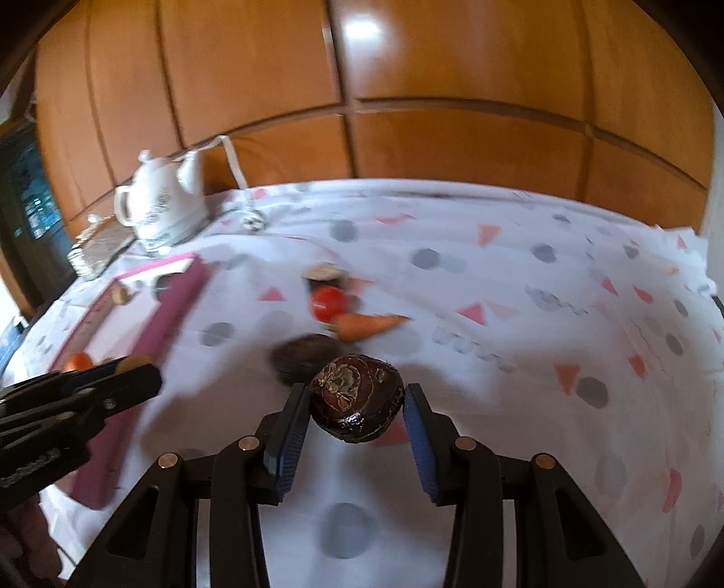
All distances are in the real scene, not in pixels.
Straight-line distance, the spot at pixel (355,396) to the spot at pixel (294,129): 450 mm.
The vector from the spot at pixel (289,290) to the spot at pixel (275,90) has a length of 363 mm.
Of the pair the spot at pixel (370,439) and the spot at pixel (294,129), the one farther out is the spot at pixel (294,129).
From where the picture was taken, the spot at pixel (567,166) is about 292 mm away.
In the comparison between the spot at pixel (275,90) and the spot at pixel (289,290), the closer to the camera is the spot at pixel (289,290).
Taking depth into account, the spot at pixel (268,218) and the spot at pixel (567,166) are 486 mm apart.
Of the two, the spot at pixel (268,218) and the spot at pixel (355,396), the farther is the spot at pixel (268,218).
